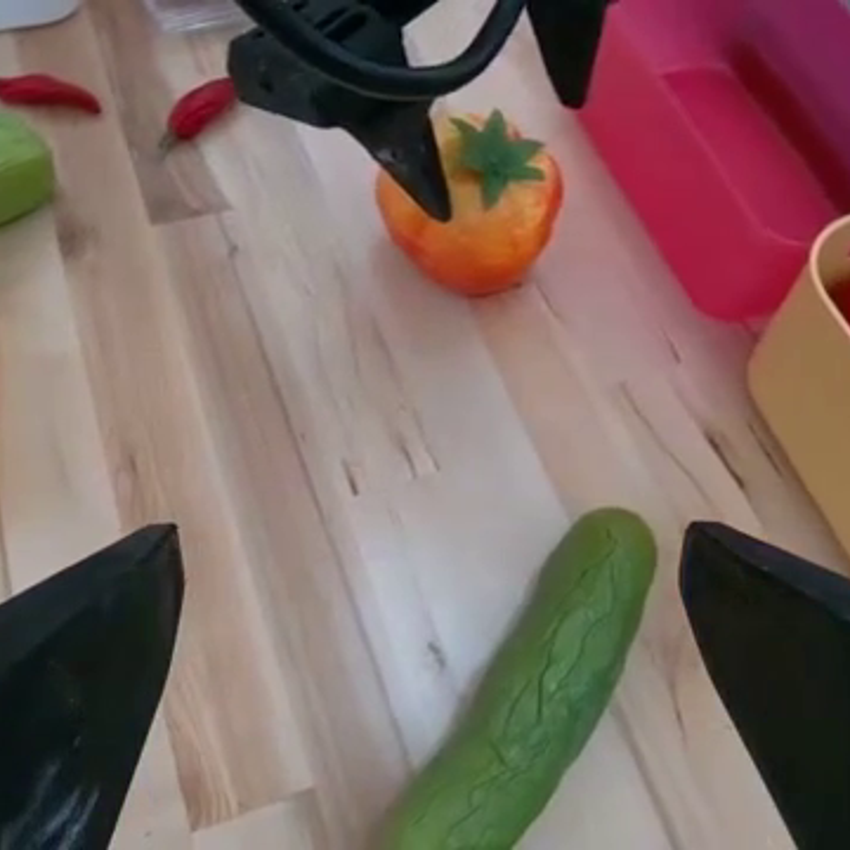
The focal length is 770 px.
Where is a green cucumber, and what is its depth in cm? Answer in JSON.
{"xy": [480, 792], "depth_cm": 23.3}
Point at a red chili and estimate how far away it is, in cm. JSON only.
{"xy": [34, 90], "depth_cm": 39.1}
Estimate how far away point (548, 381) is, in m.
0.348
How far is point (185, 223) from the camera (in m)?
0.371
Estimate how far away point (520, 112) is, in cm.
42.5
